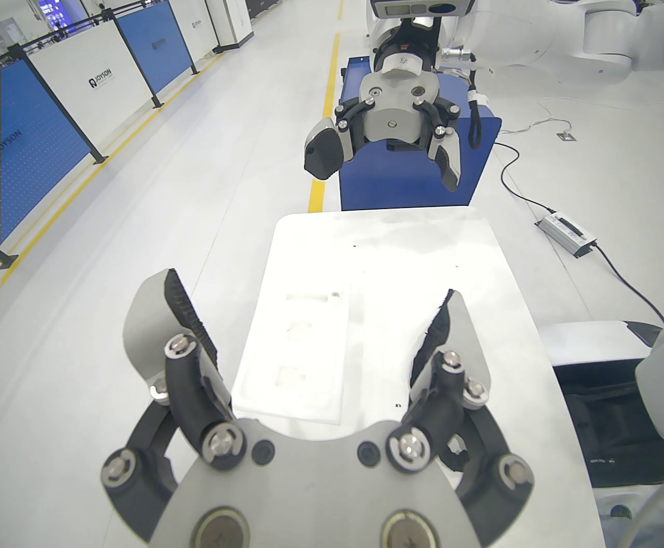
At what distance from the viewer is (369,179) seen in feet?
2.398

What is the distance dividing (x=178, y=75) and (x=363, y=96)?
5308 mm

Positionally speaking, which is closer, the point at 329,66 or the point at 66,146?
the point at 66,146

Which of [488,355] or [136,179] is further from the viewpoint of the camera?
[136,179]

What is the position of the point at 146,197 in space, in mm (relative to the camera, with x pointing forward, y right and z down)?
(2077, -1474, -699)

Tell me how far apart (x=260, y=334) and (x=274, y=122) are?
2722mm

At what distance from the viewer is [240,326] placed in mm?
1234

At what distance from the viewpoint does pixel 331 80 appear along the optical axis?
306.0 centimetres

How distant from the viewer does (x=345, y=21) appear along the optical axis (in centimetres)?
466.0

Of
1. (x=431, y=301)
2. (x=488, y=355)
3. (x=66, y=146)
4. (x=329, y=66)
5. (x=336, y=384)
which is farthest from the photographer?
(x=329, y=66)

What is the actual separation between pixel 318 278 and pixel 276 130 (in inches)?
95.25

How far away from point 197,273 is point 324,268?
3.673 ft

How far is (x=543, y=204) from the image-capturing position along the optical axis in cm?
147.4

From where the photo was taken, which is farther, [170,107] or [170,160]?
[170,107]

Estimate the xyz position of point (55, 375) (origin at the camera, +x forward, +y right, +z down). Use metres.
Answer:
(1.206, -1.385, 0.513)

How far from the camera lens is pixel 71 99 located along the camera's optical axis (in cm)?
228.3

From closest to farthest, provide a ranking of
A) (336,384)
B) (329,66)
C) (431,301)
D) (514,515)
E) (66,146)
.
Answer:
(514,515) < (336,384) < (431,301) < (66,146) < (329,66)

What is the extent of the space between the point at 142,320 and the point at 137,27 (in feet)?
16.157

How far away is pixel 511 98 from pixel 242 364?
3428 millimetres

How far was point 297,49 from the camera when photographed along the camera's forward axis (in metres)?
4.156

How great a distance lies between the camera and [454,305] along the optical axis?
0.348 ft

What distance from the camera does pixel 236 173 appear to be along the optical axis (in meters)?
2.078

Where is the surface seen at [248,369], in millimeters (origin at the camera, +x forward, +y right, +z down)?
(470, -131, 172)
